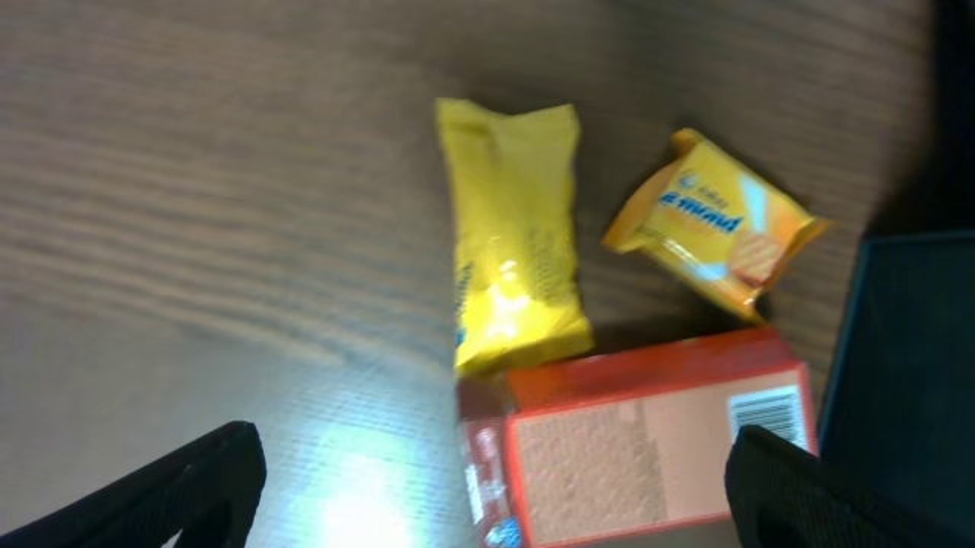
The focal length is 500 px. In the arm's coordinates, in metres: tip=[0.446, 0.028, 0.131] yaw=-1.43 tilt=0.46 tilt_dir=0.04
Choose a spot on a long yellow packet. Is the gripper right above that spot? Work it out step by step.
Long yellow packet: at (523, 326)
Where the gripper would land: (474, 352)
Error right in the image ~ 0.020 m
Error up in the image ~ 0.013 m
Image right, in the arm's axes = (cos(yaw), sin(yaw)) = (cos(-1.43), sin(-1.43)) = (0.140, -0.990)
Image up, in the arm's axes = (-sin(yaw), cos(yaw)) = (0.990, 0.140)
Move = error right * image right + error up * image up = 0.020 * (0.140, -0.990) + 0.013 * (0.990, 0.140) = (0.016, -0.018) m
Target = tip + move = (0.446, 0.028) + (0.016, -0.018) = (0.462, 0.010) m
Length of the move = sqrt(0.016**2 + (-0.018)**2) = 0.024 m
Lined up (within 0.02 m)? 0.024 >= 0.02, so no
